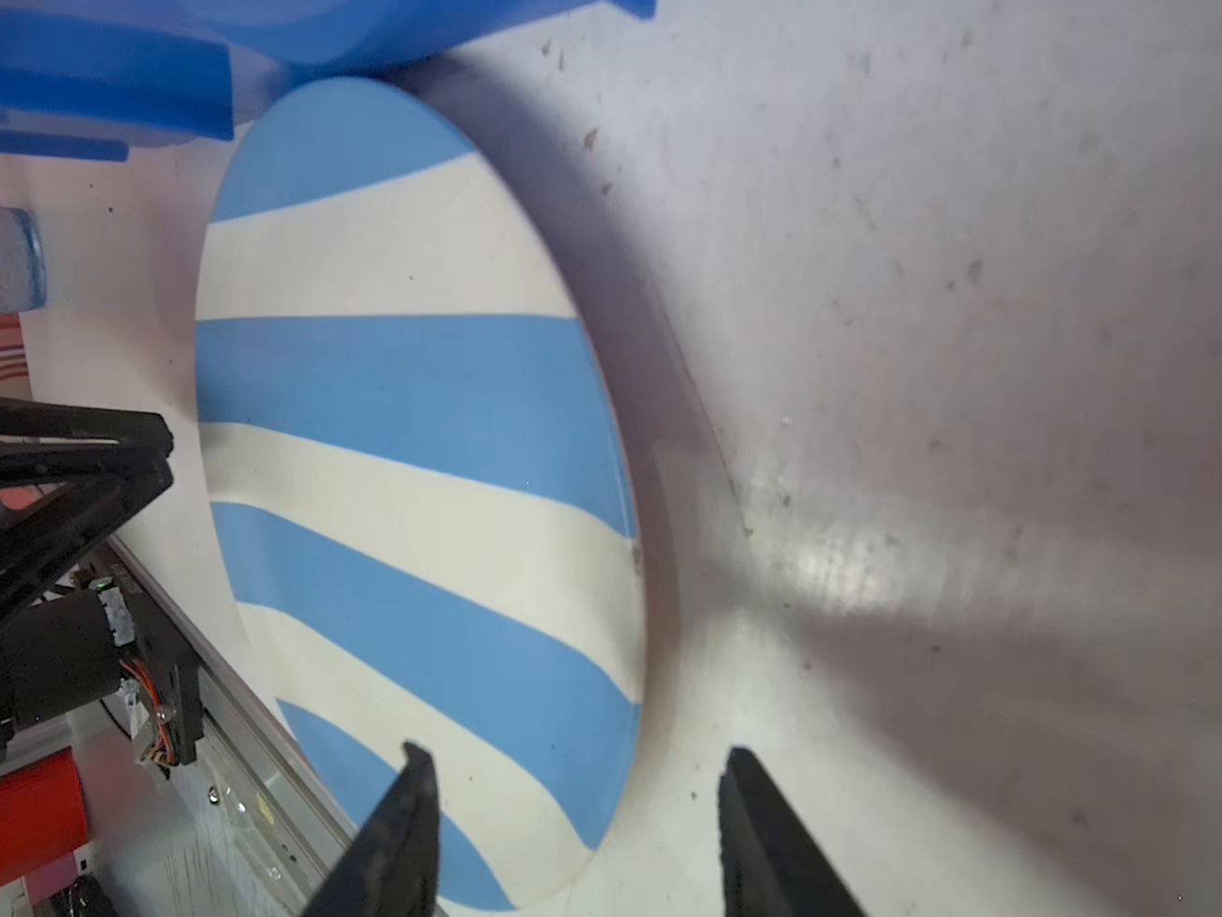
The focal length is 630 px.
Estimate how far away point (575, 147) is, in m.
0.12
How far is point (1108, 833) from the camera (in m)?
0.08
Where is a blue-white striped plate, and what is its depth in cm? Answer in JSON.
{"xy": [411, 447], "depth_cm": 15.4}
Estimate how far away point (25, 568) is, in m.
0.20
